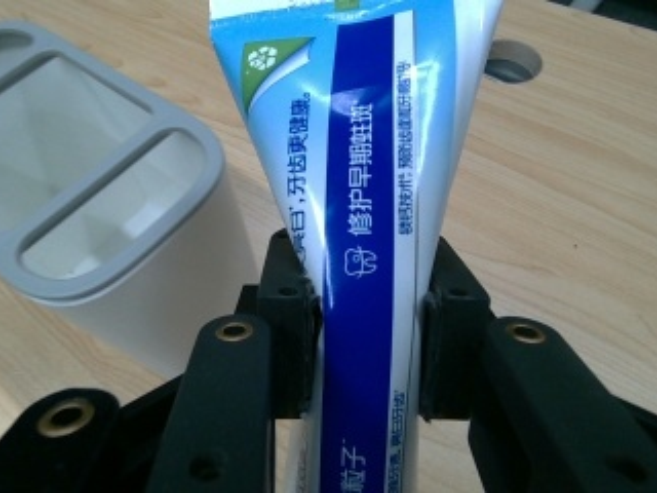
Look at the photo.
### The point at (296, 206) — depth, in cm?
Approximately 8.6cm

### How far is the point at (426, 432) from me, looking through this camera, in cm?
Approximately 20.3cm

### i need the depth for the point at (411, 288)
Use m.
Approximately 0.083m

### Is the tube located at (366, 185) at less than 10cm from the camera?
Yes

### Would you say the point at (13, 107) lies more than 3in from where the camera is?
Yes

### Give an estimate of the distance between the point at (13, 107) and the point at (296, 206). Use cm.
Approximately 16.7cm

